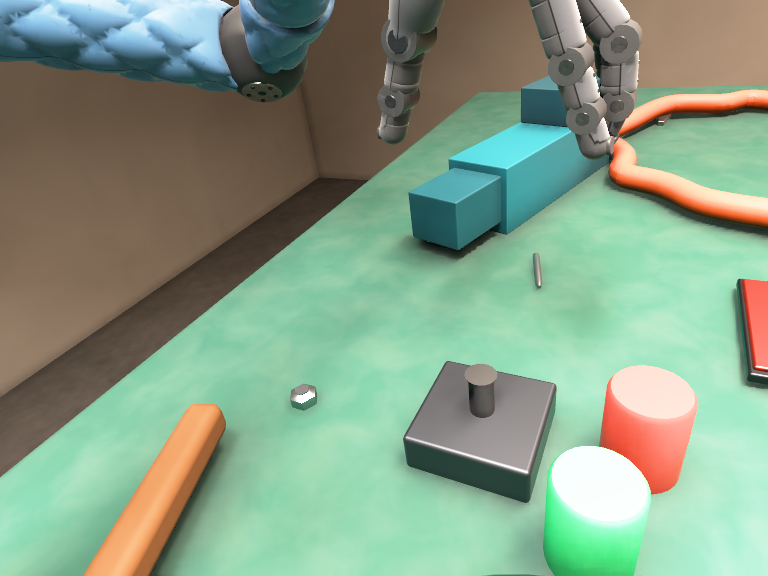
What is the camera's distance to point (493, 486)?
310 mm

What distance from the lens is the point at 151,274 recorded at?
212.6 centimetres

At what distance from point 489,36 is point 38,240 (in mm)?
1937

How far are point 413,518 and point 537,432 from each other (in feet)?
0.30

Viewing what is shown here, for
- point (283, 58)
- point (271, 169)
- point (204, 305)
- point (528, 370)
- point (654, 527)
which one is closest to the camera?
point (654, 527)

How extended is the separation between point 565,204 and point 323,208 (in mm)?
2119

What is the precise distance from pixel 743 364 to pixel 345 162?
2.73 metres

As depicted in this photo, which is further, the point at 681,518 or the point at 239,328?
the point at 239,328

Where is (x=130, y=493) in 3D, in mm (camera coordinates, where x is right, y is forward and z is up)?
(-171, 350, -139)

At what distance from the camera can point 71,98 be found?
174.3 cm

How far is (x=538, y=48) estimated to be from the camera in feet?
7.24

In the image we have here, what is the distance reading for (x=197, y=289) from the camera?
2.11 m

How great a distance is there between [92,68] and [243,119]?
6.979 ft

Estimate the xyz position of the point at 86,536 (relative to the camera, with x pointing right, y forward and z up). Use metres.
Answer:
(-0.187, 0.326, -0.156)

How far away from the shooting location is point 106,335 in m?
1.91

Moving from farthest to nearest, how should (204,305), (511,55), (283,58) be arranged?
1. (511,55)
2. (204,305)
3. (283,58)

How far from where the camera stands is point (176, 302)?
6.710ft

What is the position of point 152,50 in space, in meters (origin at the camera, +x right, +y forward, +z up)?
(-0.208, 0.466, 0.213)

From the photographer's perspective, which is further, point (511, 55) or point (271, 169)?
point (271, 169)

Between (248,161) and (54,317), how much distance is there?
1141 millimetres

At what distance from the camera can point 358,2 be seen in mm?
2441

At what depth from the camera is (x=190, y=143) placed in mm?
2211
